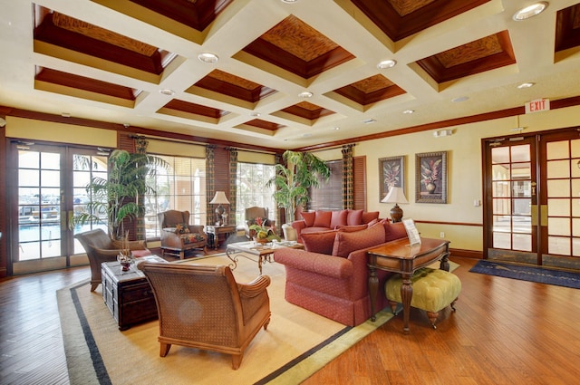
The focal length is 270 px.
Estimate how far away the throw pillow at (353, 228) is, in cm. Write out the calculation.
Edge pixels: (335, 229), (366, 227)
True size ≈ 37.1 cm
Apparent size = sqrt((366 - 335)^2 + (229 - 227)^2) = 31 px
Depth = focal length * true size / apparent size = 270 * 37.1 / 31 = 323.1 cm
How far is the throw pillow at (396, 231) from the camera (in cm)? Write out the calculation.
Edge pixels: (385, 232), (406, 232)
True size ≈ 28.6 cm
Apparent size = 406 - 385 = 21 px
Depth = focal length * true size / apparent size = 270 * 28.6 / 21 = 367.7 cm
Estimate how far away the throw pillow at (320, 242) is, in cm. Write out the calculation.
Edge pixels: (300, 236), (335, 236)
True size ≈ 39.1 cm
Apparent size = 335 - 300 = 35 px
Depth = focal length * true size / apparent size = 270 * 39.1 / 35 = 301.6 cm
